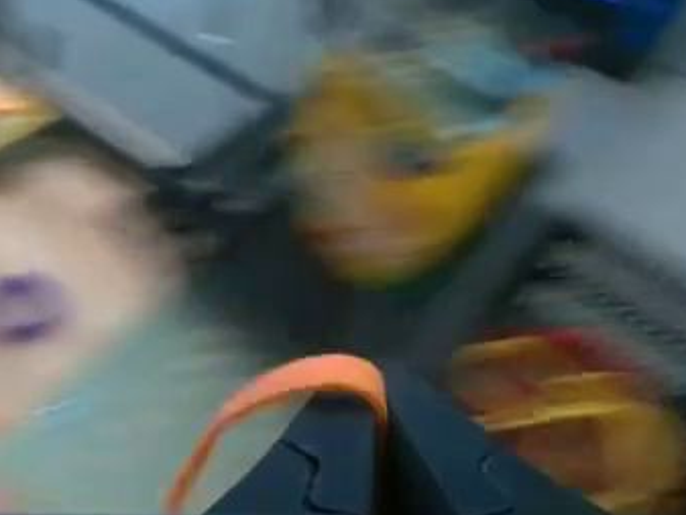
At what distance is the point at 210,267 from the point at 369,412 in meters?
0.209

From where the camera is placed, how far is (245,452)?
23.5 cm

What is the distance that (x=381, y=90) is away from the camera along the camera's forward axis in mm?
232

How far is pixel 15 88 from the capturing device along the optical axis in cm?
51.2

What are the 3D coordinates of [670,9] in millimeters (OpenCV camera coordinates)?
(1041, -790, 2145)

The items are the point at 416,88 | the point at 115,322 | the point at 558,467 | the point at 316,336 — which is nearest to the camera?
the point at 416,88

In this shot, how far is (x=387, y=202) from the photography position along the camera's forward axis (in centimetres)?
25.7

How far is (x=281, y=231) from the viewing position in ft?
0.995

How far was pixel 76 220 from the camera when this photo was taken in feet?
1.559

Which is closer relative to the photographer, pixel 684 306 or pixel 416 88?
pixel 416 88

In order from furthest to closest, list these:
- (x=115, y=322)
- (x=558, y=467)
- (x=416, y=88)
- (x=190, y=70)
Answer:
(x=190, y=70) > (x=115, y=322) > (x=558, y=467) > (x=416, y=88)

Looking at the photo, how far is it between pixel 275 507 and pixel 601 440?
0.743 feet

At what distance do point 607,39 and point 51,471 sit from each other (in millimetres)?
2436

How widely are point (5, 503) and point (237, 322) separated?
194 millimetres

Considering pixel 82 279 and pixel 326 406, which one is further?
pixel 82 279

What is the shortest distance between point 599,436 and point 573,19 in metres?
2.353

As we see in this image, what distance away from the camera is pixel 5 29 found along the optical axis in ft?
2.015

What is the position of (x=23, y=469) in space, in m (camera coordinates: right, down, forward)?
(-0.109, 0.072, 0.218)

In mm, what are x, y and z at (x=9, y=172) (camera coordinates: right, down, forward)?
(-255, -65, 491)

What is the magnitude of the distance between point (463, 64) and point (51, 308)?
0.321 m

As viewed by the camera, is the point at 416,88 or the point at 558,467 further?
the point at 558,467

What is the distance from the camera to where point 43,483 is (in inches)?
8.51

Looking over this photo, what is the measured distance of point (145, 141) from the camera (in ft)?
1.697
